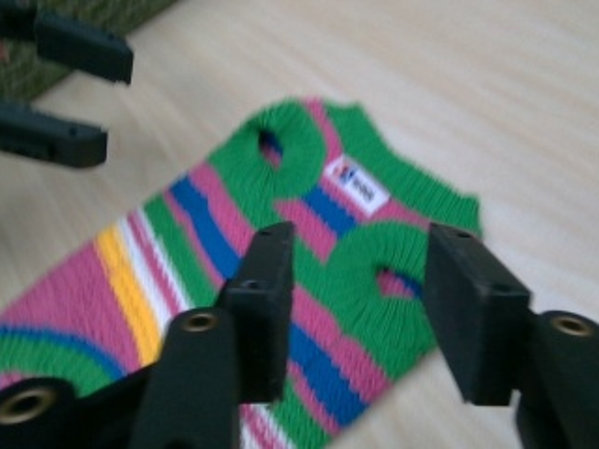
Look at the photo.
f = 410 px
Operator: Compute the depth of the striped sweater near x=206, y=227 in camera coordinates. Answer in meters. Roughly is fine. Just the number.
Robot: 0.22
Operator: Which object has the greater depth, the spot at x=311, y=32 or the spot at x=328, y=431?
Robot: spot at x=311, y=32
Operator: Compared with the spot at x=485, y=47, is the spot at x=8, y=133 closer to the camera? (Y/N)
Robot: Y
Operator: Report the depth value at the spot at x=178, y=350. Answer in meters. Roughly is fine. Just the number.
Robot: 0.06
